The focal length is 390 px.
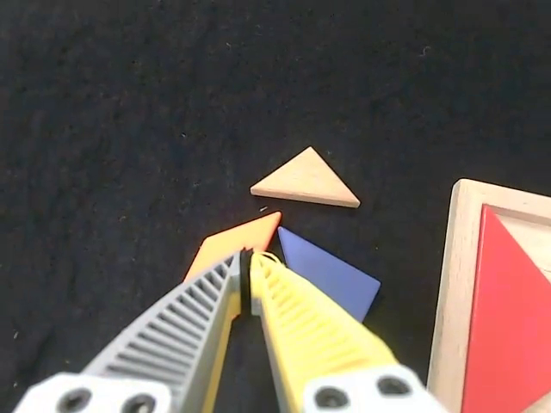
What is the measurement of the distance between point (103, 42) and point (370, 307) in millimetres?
190

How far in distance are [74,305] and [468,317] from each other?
0.159 meters

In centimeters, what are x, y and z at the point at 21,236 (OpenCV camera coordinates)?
(-11.0, 1.6, 17.7)

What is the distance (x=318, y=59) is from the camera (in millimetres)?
204

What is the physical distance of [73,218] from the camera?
0.179m

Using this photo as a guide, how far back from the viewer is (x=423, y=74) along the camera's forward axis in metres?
0.198

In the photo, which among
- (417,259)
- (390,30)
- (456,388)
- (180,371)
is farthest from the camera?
(390,30)

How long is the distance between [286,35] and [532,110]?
12.7 centimetres

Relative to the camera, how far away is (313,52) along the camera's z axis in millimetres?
205

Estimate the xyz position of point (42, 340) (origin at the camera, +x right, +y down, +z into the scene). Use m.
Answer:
(-0.091, 0.057, 0.161)

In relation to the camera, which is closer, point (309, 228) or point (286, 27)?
point (309, 228)

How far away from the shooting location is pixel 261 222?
0.165 meters

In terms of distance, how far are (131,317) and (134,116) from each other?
0.317ft

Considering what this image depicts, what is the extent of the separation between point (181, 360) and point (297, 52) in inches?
6.67

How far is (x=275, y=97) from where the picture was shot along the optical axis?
19.7cm

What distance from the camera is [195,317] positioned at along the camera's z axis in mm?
96

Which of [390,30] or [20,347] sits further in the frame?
[390,30]

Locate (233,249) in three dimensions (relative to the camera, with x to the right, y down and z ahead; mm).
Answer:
(-13, 20, 161)

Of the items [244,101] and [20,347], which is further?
[244,101]

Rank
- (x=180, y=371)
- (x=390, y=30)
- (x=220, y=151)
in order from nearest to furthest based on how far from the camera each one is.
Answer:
(x=180, y=371)
(x=220, y=151)
(x=390, y=30)

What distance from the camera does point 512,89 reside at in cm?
19.3

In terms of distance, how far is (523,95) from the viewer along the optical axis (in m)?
0.192
